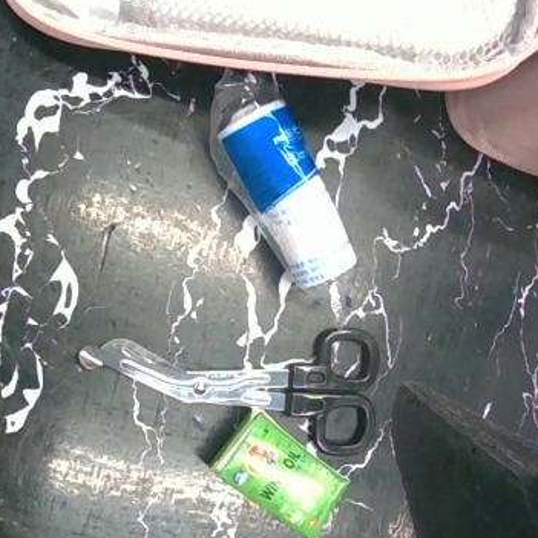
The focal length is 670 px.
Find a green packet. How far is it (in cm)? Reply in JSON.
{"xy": [262, 465], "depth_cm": 29.4}
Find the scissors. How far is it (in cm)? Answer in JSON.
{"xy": [304, 391], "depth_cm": 31.9}
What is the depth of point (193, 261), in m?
0.30
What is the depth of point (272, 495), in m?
0.30
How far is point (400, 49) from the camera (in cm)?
25.9
